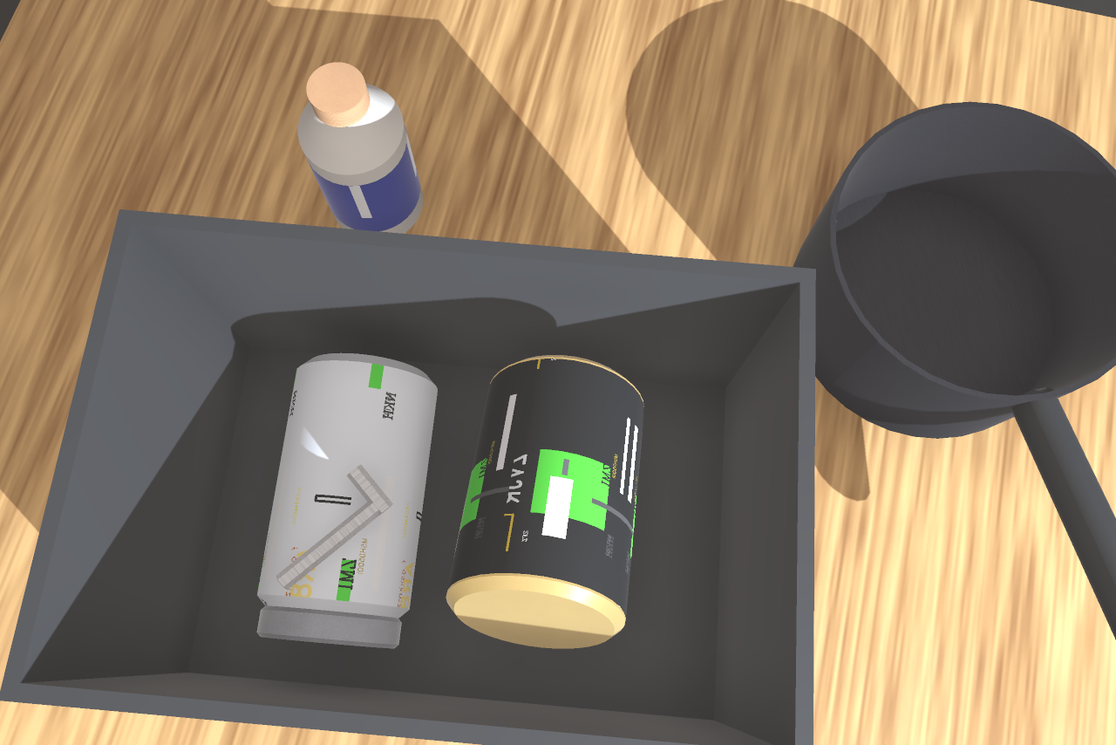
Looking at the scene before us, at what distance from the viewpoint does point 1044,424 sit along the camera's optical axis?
45.1 cm

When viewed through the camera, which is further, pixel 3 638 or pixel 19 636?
pixel 3 638

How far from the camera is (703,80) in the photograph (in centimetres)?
61.6

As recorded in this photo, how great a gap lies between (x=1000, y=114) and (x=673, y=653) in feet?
1.140

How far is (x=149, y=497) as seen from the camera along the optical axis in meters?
0.434

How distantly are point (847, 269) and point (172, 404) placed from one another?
0.397m

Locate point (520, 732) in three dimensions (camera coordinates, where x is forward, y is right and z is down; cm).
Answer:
(33.8, -1.4, 13.2)

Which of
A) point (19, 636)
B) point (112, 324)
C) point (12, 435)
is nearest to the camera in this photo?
point (19, 636)

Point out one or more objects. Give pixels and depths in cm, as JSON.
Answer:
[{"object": "pot", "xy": [976, 293], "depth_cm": 57.0}, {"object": "can", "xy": [550, 506], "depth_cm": 36.3}]

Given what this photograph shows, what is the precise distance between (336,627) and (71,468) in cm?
14.2

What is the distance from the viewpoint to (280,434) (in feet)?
1.767

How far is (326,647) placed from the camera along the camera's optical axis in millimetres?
504

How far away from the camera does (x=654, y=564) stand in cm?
52.0

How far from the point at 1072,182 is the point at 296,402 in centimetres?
44.6

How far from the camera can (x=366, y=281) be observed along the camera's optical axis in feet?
1.421

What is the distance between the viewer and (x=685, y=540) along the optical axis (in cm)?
52.4

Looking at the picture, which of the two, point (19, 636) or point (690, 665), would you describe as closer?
point (19, 636)

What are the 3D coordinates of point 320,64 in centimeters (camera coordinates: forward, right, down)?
(61.5, -15.9, -20.6)
